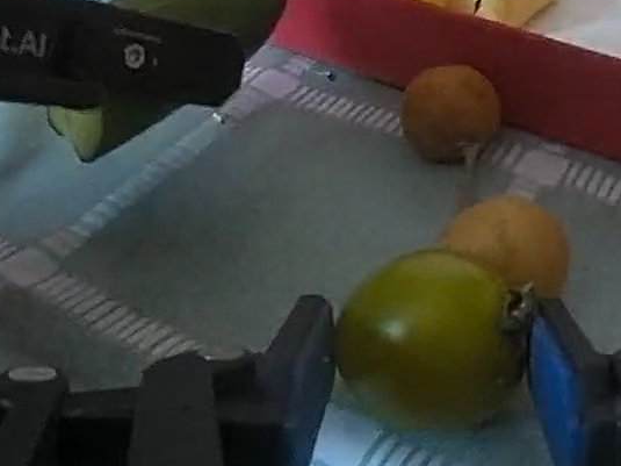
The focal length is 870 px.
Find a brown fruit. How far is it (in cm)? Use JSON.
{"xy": [450, 114], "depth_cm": 23.2}
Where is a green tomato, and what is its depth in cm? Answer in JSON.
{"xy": [430, 337], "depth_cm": 12.7}
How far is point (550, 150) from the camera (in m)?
0.244
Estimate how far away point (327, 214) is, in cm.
22.0
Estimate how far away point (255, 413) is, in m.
0.089
